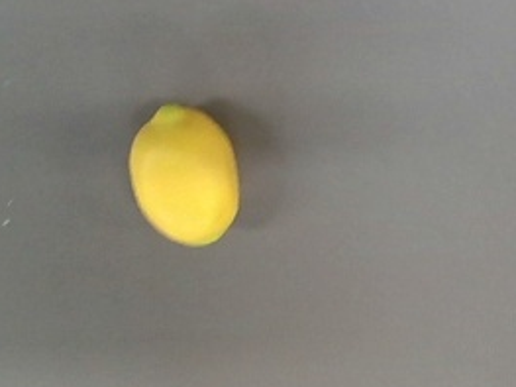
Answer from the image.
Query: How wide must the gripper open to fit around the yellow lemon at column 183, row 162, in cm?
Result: ~6.2 cm
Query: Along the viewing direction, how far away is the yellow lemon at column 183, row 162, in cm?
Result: ~44.6 cm
